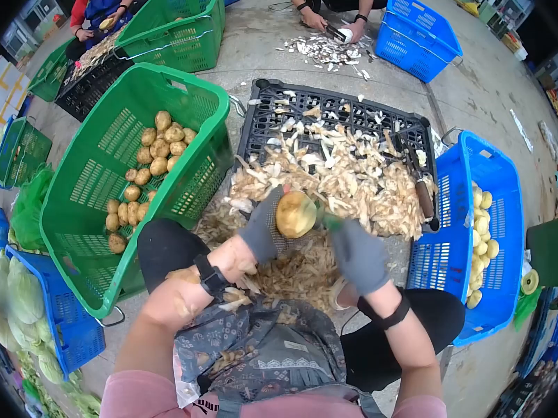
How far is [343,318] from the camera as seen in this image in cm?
69.8

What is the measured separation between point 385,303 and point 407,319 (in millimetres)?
51

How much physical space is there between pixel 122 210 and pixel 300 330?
0.75 metres

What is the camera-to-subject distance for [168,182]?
381mm

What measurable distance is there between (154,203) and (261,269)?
0.41 m

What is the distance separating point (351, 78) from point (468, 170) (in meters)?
0.73

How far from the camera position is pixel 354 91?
2.818 ft

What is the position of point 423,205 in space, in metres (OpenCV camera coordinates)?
(0.375, -0.011, 0.465)

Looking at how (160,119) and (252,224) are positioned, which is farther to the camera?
(160,119)

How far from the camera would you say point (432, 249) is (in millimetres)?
592

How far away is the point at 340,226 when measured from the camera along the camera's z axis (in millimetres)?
297

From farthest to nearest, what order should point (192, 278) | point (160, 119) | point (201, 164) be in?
point (160, 119) → point (201, 164) → point (192, 278)

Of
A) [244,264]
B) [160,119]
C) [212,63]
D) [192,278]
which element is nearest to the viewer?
[192,278]

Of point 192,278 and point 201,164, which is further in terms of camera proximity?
point 201,164

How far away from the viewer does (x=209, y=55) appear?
791mm

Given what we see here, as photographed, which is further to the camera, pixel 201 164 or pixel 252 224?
pixel 201 164

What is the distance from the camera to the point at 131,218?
67.2 cm

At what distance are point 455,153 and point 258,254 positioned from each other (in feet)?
2.16

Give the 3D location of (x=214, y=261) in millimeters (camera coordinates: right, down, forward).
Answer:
(-91, 75, 288)

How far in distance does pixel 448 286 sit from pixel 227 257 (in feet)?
2.10

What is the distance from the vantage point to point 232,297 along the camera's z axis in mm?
286

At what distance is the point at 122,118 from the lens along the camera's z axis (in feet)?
1.89

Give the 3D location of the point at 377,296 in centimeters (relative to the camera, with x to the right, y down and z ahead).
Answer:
(15.3, 13.6, 28.9)
